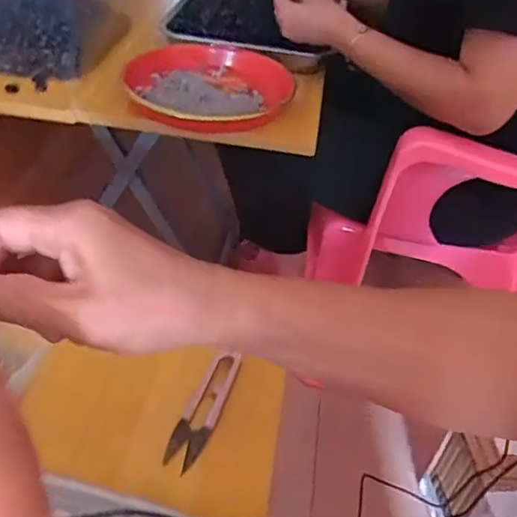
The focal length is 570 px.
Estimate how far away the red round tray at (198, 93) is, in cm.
73.8
